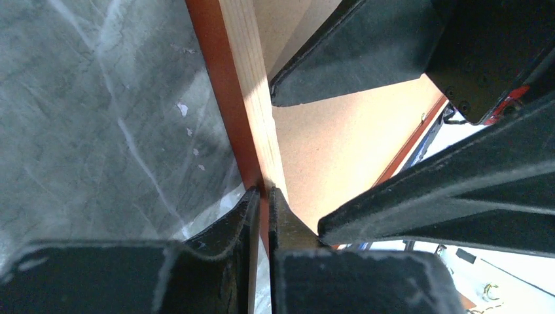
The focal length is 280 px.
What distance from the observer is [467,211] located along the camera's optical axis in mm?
83

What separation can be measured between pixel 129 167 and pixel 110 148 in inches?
0.42

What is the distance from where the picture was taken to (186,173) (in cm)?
12.4

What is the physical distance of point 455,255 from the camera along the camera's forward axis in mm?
2358

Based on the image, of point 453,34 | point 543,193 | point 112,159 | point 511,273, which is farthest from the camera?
point 511,273

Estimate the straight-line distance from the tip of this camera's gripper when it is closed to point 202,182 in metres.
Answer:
0.033

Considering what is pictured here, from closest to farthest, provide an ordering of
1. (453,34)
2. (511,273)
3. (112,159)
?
1. (112,159)
2. (453,34)
3. (511,273)

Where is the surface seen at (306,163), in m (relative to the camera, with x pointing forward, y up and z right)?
(0.194, -0.003, 0.020)

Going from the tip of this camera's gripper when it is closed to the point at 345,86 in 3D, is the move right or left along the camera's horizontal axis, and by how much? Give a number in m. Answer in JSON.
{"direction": "right", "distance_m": 0.037}

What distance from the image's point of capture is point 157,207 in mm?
119

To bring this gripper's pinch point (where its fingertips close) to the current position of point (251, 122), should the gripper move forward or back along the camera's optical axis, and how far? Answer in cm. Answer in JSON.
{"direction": "back", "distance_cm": 3.4}

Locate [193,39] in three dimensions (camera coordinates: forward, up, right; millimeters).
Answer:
(103, 44, -31)

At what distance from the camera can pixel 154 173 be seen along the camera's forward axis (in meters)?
0.112

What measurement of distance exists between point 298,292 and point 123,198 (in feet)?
0.316

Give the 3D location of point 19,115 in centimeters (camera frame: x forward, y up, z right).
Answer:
(7.4, 1.2, -6.8)

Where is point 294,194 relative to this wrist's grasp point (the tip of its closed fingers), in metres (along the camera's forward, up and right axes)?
(0.049, -0.008, 0.019)

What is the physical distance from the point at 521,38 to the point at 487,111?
0.028m

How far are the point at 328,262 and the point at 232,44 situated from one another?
8.2 cm

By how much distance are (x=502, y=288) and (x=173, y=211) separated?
113.61 inches

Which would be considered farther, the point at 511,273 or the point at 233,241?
the point at 511,273

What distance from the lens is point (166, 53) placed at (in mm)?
97

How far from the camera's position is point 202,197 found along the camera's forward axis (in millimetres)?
138

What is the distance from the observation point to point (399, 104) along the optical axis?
300 mm

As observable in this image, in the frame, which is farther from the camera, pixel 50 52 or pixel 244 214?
pixel 244 214

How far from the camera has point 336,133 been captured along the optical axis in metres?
0.211

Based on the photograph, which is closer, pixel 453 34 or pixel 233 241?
pixel 233 241

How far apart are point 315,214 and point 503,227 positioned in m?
0.159
